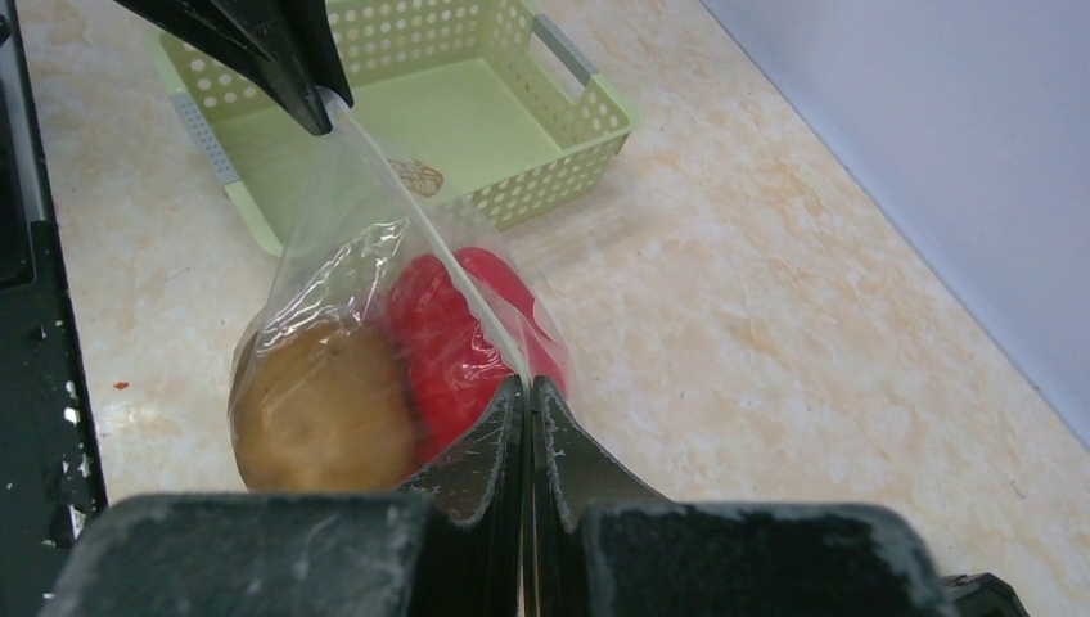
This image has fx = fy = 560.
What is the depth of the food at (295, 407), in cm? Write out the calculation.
True size ≈ 6.2 cm
Endpoints: (230, 407), (408, 407)
Size in pixels = 408 − 230 = 178 px
Distance from the camera = focal length × true size ÷ size in pixels = 560 × 6.2 ÷ 178 = 19.5 cm
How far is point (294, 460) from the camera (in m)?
0.188
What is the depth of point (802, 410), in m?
0.442
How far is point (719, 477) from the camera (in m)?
0.397
